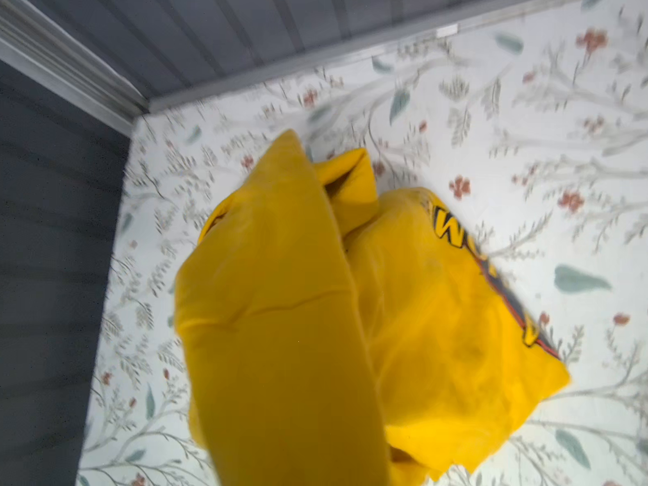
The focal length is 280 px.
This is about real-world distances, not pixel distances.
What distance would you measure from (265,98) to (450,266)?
260 mm

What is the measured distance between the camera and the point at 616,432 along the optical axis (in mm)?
175

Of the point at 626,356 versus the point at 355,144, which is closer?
the point at 626,356

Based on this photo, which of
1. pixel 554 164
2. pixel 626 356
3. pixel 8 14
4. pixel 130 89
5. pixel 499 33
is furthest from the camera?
pixel 130 89

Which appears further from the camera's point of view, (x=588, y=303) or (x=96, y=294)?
(x=96, y=294)

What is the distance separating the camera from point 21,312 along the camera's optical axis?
285 millimetres

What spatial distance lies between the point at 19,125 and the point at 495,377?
489 mm

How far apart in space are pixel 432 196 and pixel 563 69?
14.1 centimetres

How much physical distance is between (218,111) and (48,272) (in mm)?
261

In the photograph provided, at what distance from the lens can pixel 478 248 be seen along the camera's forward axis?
217 millimetres

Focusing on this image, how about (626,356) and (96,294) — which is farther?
(96,294)

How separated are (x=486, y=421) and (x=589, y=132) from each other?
0.209m

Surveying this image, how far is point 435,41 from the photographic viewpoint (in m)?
0.262

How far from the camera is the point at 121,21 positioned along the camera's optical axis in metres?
0.295

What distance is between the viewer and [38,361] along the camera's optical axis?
0.295 m

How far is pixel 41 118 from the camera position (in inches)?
12.31

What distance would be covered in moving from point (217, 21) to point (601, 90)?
358 mm

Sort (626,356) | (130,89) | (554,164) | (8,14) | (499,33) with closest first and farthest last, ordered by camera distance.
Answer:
(626,356), (554,164), (499,33), (8,14), (130,89)

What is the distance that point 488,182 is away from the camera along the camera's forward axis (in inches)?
8.84

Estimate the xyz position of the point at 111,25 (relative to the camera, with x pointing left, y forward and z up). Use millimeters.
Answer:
(237, 299, 226)

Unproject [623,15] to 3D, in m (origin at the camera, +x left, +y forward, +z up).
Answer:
(-0.232, 0.218, 0.165)

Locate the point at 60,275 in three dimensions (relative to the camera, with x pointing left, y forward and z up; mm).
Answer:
(313, 319, -36)

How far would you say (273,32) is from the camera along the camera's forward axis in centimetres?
31.1
